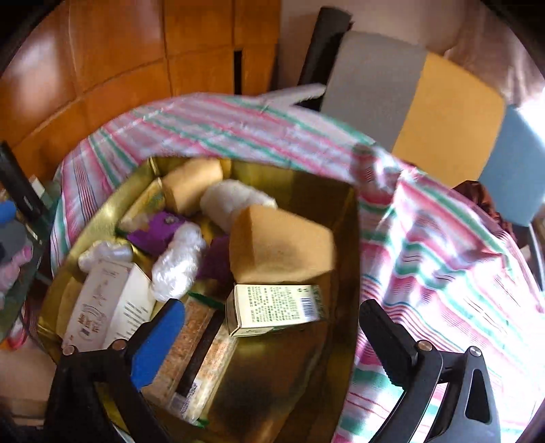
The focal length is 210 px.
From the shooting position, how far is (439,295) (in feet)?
0.565

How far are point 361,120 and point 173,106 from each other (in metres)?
0.717

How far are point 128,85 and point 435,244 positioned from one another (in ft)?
3.309

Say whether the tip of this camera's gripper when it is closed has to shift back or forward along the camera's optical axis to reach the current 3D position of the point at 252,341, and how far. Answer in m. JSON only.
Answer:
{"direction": "forward", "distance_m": 0.025}

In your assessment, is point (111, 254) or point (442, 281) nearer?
point (111, 254)

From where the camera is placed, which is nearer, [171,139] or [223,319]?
[223,319]

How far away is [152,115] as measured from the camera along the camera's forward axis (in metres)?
0.465

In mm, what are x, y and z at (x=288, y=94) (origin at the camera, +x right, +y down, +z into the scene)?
(59, -505, 609)

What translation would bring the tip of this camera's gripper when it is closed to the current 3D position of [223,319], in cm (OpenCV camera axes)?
(-3.5, 2.2, 1.0)

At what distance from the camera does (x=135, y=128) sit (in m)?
0.415

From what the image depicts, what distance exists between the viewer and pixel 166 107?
0.497 meters

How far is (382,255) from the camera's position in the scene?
0.639 feet

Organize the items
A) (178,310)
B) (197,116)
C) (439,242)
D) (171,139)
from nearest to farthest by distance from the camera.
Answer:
1. (178,310)
2. (439,242)
3. (171,139)
4. (197,116)

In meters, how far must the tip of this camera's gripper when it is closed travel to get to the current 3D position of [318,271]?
0.034

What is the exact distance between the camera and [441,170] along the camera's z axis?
0.584 m

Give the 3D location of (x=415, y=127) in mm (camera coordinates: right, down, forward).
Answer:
(555, -423, 580)

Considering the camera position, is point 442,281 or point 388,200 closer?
point 442,281

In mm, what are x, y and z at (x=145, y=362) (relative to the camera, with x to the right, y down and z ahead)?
(-48, 48, 59)

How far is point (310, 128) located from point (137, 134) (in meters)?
0.409

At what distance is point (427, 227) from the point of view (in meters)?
0.245

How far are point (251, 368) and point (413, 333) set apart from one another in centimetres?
14.8

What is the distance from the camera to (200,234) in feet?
0.562

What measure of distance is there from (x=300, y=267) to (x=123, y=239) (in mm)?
204

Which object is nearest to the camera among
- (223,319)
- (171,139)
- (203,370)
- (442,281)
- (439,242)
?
(203,370)

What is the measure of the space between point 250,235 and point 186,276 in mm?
68

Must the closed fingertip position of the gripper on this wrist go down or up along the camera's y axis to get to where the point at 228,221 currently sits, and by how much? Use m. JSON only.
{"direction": "up", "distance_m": 0.052}

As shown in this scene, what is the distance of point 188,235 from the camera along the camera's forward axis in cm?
16.6
